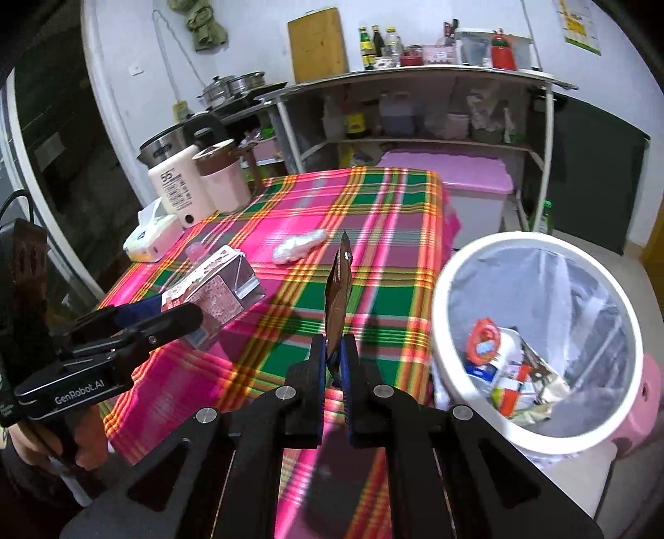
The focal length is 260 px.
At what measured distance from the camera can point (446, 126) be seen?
85.7 centimetres

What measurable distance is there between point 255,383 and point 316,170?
1151 millimetres

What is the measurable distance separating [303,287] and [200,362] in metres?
0.133

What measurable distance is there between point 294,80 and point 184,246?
1.212 m

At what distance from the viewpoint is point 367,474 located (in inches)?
4.99

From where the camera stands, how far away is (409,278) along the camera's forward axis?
0.783 ft

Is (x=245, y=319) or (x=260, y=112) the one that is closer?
(x=245, y=319)

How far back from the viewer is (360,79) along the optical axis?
0.772 m

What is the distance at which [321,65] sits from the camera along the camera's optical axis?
94.1 cm

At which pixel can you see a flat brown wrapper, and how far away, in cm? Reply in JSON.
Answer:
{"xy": [338, 290], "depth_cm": 12.6}

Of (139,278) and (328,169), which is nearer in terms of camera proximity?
(139,278)

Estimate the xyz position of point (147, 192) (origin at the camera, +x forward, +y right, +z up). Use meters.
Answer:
(1.093, -1.016, 0.484)

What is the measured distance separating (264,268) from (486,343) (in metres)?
0.264

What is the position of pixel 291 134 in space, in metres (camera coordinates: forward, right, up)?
(0.937, -0.162, 0.602)

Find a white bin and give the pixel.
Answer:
(452,332)

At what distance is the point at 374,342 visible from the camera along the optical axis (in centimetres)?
20.0

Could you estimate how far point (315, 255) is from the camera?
30.1cm

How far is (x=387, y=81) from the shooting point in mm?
886

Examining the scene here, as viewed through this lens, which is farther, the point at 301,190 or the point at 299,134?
the point at 299,134
